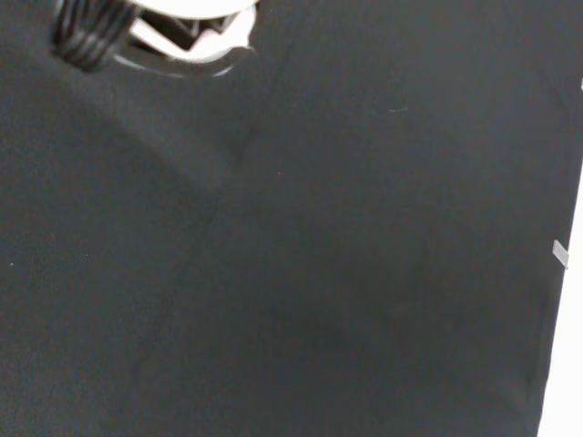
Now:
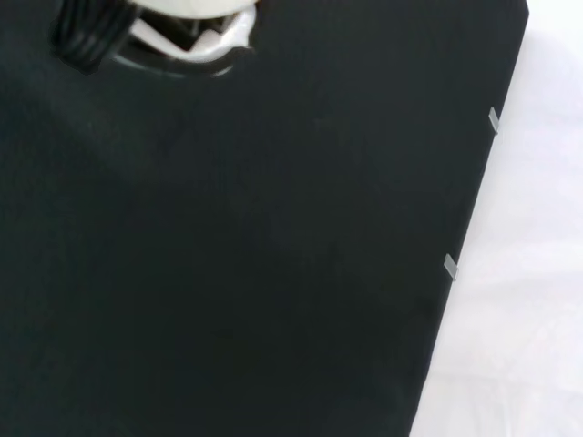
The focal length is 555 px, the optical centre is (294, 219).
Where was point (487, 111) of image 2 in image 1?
[578, 83]
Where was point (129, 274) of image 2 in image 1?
[215, 285]
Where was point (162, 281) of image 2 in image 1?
[249, 291]
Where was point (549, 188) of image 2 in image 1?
out of view
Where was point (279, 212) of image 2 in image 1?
[362, 211]
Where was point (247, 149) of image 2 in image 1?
[321, 149]
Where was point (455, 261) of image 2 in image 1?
[564, 247]
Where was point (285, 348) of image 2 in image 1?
[386, 353]
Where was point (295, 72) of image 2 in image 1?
[363, 64]
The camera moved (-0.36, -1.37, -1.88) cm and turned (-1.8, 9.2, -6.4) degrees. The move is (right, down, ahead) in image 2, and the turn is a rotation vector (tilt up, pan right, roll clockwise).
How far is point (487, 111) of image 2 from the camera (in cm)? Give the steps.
Same point in image 1: (578, 83)
Lens distortion: small
Corrected for the turn = (578, 83) rotated by (1.8, -9.2, 6.4) degrees = (488, 100)
Parallax in y = 100 - 111 = -11 px
Pixels from centre = 100 - 219 = -119 px
Depth = (focal length * move down - pixels from centre * move ahead) / parallax = (555 * (-1.37) - (-119) * (-1.88)) / (-11) = (-760.35 - 223.72) / (-11) = -984.07 / (-11) = 89.5 cm
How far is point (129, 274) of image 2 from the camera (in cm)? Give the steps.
Same point in image 1: (215, 285)
Lens distortion: small
Corrected for the turn = (215, 285) rotated by (1.8, -9.2, 6.4) degrees = (115, 255)
Parallax in y = 255 - 274 = -19 px
Pixels from centre = 255 - 219 = 36 px
Depth = (focal length * move down - pixels from centre * move ahead) / parallax = (555 * (-1.37) - 36 * (-1.88)) / (-19) = (-760.35 - (-67.68)) / (-19) = -692.67 / (-19) = 36.5 cm
